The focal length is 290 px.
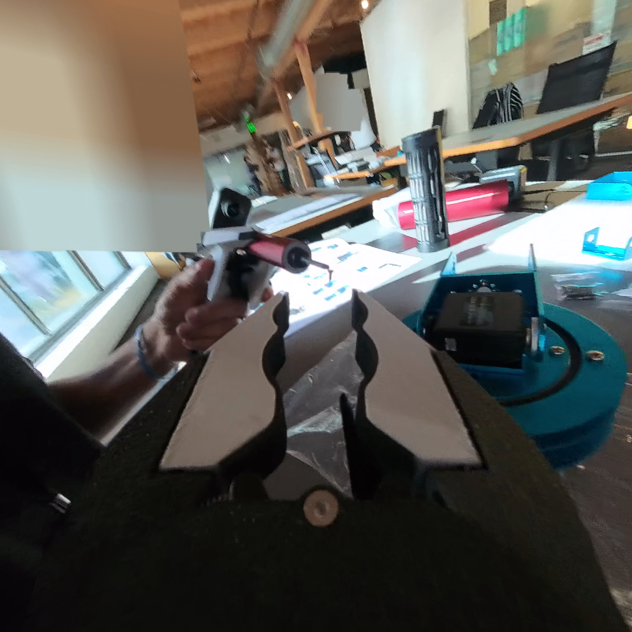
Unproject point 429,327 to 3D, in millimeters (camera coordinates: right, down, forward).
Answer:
(64, 7, 161)

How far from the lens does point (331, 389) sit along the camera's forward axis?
0.937 feet

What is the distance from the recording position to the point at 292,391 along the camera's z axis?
0.302 metres

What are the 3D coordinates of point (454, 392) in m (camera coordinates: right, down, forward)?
(0.038, 0.021, 0.077)

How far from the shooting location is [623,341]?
225mm

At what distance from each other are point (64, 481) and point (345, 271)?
0.450 metres

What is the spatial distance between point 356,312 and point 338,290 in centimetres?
36.0

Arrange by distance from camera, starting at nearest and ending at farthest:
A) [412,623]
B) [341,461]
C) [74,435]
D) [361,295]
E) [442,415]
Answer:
[412,623] → [442,415] → [361,295] → [341,461] → [74,435]

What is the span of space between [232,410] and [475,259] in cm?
45.0

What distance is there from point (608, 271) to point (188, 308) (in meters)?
0.444

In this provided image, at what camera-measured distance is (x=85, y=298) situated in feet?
10.580

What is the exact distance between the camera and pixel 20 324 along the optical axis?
2217 millimetres

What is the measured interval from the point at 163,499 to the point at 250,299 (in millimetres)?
230

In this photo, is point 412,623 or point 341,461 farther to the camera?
point 341,461

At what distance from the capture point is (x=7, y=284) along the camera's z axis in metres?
2.234

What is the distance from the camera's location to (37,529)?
202mm

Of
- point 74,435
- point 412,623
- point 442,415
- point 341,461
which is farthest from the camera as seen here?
point 74,435

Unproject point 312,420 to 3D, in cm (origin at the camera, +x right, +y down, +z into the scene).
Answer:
(-0.2, 9.4, 26.0)

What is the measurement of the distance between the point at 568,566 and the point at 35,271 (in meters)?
3.665

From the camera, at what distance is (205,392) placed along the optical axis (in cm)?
8.0

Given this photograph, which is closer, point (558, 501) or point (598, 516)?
point (558, 501)

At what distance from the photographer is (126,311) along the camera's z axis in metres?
3.209

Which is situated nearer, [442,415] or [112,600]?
[112,600]
